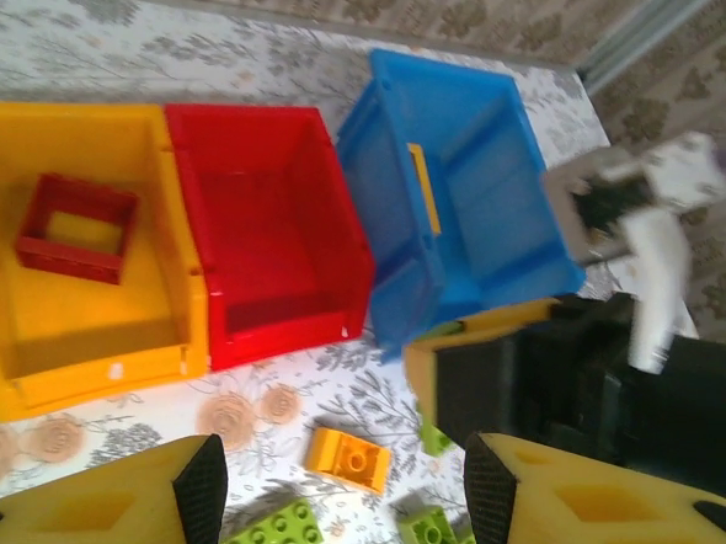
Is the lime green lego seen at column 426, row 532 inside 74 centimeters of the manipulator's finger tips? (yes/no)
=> yes
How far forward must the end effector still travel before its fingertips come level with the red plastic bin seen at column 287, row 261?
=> The red plastic bin seen at column 287, row 261: 300 millimeters.
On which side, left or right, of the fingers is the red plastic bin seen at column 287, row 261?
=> Left, that's it.
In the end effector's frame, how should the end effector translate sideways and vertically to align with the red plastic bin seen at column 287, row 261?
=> The alignment correction needed for the red plastic bin seen at column 287, row 261 in the end effector's frame is 44 millimeters left and 89 millimeters down.
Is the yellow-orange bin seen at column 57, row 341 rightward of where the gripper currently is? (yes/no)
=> no
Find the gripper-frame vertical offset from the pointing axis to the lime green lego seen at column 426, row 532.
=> In the gripper's own frame, the vertical correction needed to align with the lime green lego seen at column 426, row 532 is 245 millimeters down.
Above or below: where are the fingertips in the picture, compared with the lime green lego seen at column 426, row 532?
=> In the picture, the fingertips are above the lime green lego seen at column 426, row 532.
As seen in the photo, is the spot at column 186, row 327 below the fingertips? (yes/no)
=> No.
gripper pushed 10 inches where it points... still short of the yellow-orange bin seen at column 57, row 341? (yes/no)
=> no
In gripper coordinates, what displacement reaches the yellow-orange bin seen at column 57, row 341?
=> The gripper should go 187 millimeters left, 101 millimeters down and 195 millimeters forward.
